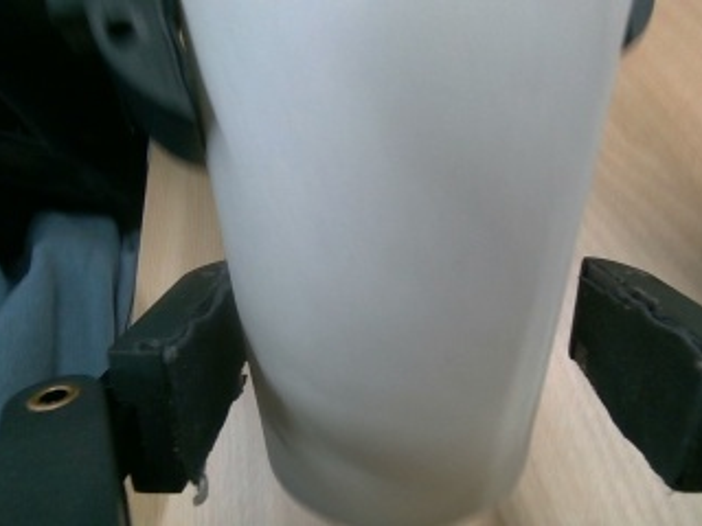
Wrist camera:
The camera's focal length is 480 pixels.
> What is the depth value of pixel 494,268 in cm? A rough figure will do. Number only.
7
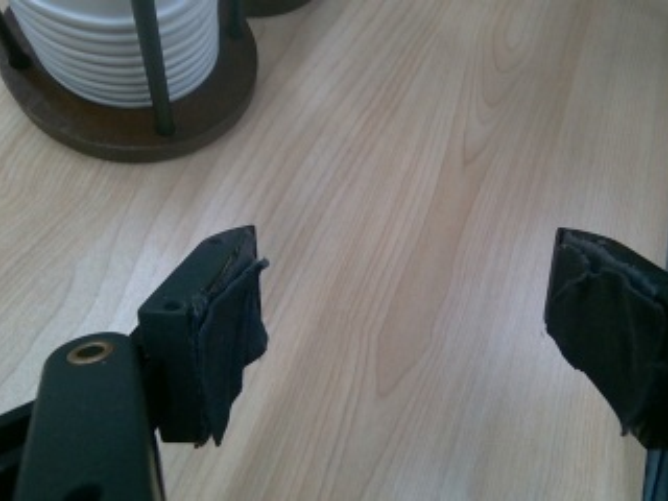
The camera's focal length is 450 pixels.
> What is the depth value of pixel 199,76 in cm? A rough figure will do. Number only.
20
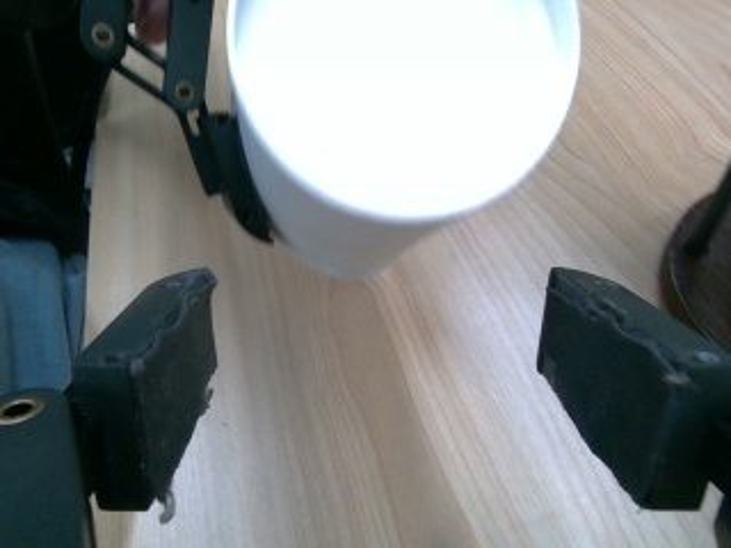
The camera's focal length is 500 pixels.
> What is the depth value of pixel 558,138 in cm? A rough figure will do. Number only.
26
